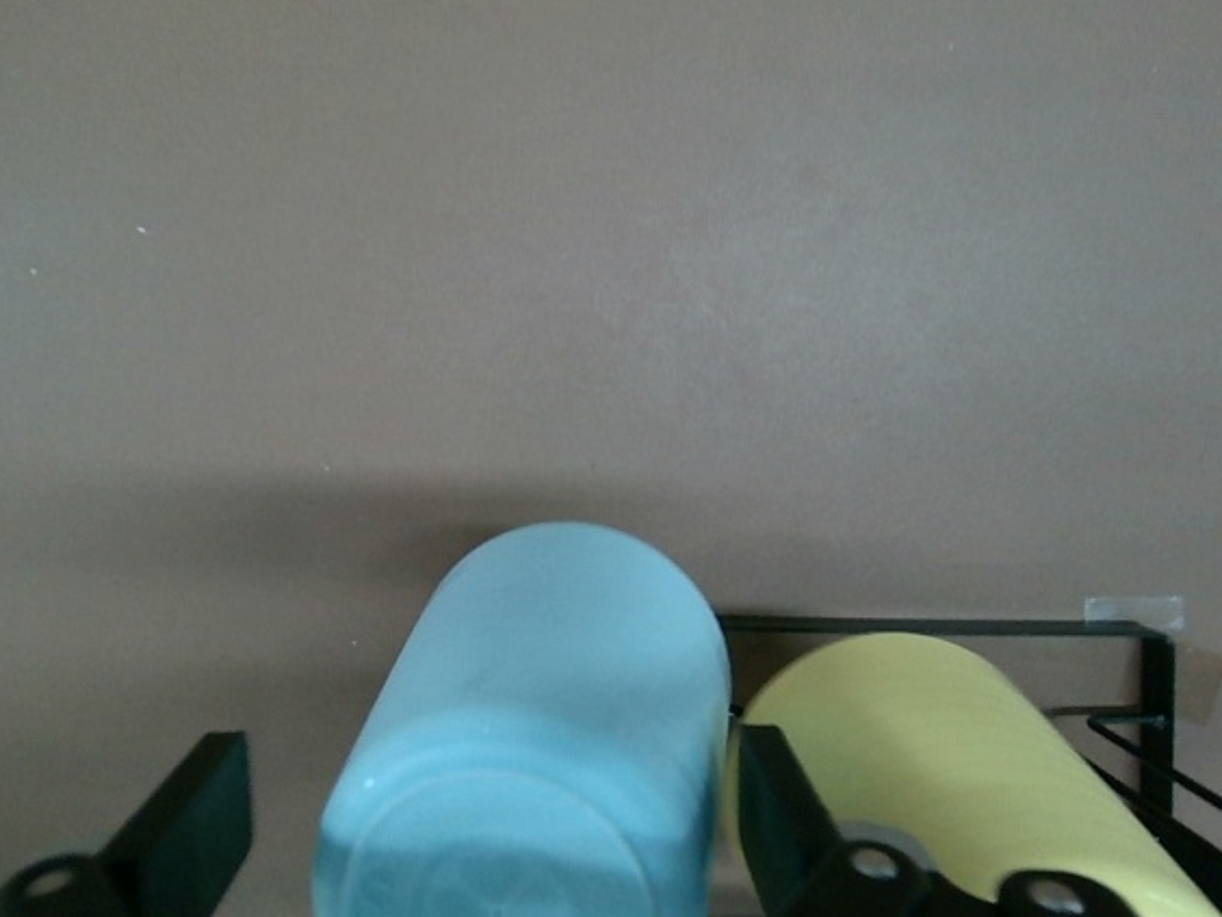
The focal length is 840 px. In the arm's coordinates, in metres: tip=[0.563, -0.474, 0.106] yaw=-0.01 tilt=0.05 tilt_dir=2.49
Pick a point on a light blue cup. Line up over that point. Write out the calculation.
Light blue cup: at (527, 792)
Where the gripper would land: (497, 745)
Offset right in the picture ≈ 0.008 m
Offset up in the picture ≈ 0.008 m (measured parallel to the ground, though from here the point appears below the landing spot)
Picture right, in the arm's axes = (cos(yaw), sin(yaw)) = (cos(-0.01), sin(-0.01)) = (1.000, -0.010)
Picture up, in the arm's axes = (-sin(yaw), cos(yaw)) = (0.010, 1.000)
Move = offset right * picture right + offset up * picture up = 0.008 * (1.000, -0.010) + 0.008 * (0.010, 1.000) = (0.008, 0.008) m
Target = tip + move = (0.563, -0.474) + (0.008, 0.008) = (0.571, -0.466) m
Distance to move = sqrt(0.008^2 + 0.008^2) = 0.011 m
Already lined up (within 0.02 m)? 0.011 < 0.02, so yes
